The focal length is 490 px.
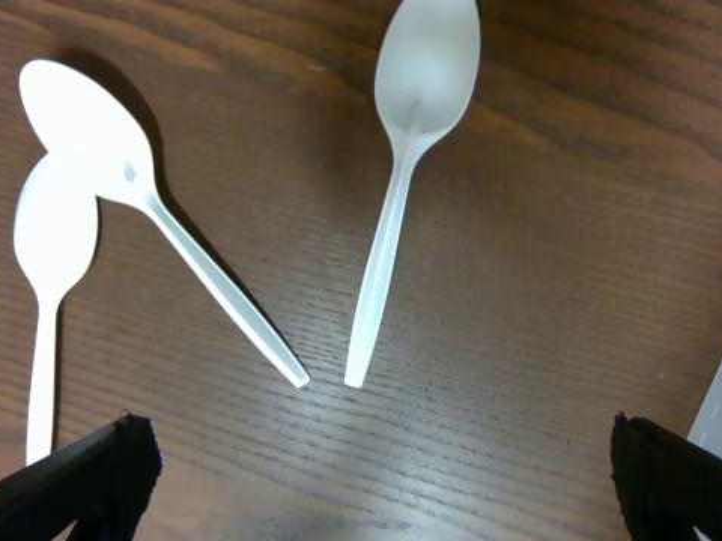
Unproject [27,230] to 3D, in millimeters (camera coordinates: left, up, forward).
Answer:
(146, 18, 218)

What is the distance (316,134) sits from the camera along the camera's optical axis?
202 mm

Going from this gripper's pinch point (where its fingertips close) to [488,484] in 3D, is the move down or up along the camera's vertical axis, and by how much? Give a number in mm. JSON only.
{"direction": "down", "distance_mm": 65}

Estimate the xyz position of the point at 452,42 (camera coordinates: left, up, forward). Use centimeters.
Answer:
(-3.4, 8.5, 18.1)

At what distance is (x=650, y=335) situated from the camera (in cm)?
20.3

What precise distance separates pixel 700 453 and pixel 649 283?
145 millimetres

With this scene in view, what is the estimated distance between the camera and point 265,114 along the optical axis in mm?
203

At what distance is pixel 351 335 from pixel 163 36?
0.15 m

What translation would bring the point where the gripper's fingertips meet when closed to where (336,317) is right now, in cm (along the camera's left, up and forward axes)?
(1.3, 1.3, 12.1)

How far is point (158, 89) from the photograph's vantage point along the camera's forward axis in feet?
0.67

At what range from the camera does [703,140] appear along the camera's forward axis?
0.613 feet

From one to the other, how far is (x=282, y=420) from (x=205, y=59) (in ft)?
0.53

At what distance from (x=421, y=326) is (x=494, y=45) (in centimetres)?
11.8

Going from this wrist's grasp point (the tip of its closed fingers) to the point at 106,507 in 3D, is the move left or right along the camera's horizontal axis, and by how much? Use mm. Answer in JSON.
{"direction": "left", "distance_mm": 45}

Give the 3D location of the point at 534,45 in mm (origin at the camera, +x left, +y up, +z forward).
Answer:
(-68, 88, 187)

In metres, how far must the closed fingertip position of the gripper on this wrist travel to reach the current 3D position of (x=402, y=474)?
0.15

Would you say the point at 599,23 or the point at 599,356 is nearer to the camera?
the point at 599,23

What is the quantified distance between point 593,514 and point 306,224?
0.613 ft

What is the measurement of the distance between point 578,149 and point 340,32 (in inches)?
4.16

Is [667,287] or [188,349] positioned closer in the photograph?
[667,287]

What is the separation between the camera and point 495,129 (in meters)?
0.19

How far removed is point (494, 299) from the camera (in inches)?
8.16

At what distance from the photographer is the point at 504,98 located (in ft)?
0.63

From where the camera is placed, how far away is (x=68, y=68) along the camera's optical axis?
0.19 m

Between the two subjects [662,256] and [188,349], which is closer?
[662,256]
